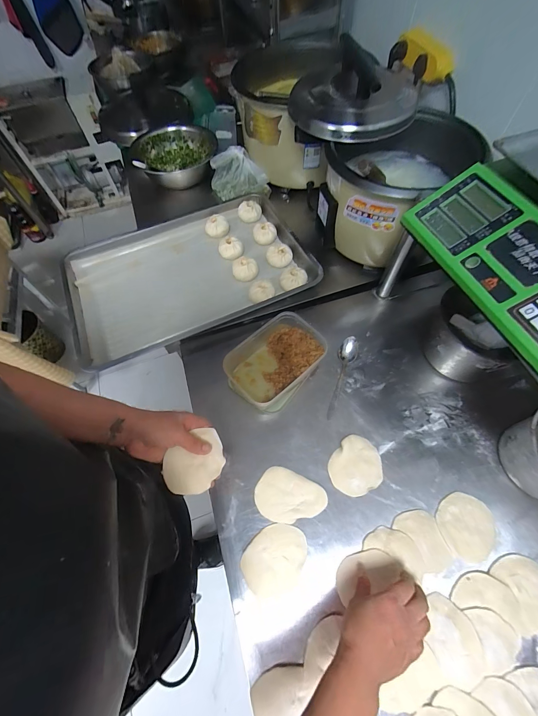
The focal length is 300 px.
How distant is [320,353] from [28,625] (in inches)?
20.87

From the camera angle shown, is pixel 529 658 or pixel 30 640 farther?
pixel 529 658

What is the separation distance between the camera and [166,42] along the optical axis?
1.33 meters

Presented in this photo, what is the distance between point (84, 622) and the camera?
0.20m

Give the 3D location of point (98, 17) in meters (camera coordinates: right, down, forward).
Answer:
(-0.854, -1.709, 1.468)

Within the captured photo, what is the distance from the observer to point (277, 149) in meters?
0.84

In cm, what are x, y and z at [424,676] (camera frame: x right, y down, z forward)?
(22.0, 45.1, 44.4)

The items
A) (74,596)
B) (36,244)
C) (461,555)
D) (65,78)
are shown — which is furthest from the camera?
(36,244)

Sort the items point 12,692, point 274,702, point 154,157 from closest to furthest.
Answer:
point 12,692 < point 274,702 < point 154,157

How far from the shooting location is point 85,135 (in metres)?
1.76

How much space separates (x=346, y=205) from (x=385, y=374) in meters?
0.37

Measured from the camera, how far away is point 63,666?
18.0 cm

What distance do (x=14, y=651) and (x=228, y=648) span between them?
1119 mm

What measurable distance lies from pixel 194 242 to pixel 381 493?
764 mm

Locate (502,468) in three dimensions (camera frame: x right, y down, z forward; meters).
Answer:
(0.428, 0.202, 0.569)

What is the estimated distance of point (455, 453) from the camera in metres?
0.58

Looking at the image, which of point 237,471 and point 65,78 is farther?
point 65,78

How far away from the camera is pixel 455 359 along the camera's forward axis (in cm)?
60.1

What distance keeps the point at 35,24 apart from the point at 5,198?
90.3cm

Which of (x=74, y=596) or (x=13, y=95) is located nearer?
(x=74, y=596)

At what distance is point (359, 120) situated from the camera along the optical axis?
0.64 metres

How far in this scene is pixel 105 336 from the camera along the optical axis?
708mm

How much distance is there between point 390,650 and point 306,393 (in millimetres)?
389
